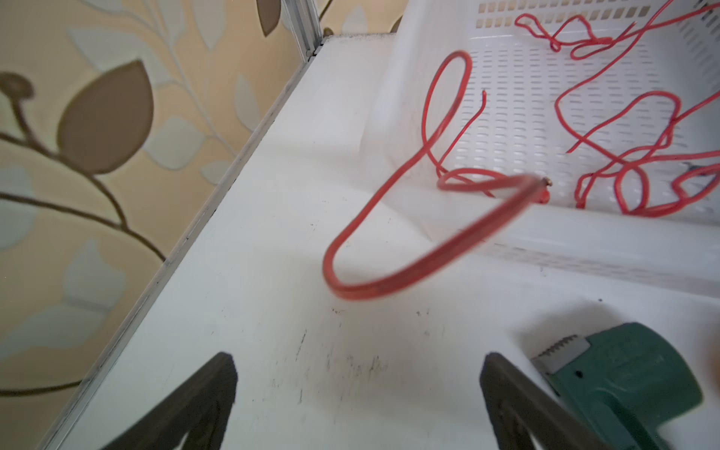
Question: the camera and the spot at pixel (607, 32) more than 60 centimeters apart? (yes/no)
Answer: no

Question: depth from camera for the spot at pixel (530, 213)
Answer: The depth is 9.0 centimeters.

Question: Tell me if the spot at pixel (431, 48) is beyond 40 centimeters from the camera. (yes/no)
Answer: no

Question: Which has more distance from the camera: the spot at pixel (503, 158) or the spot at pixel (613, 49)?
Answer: The more distant is the spot at pixel (613, 49).

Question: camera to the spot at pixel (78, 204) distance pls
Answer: Somewhere near 22.3 centimeters.

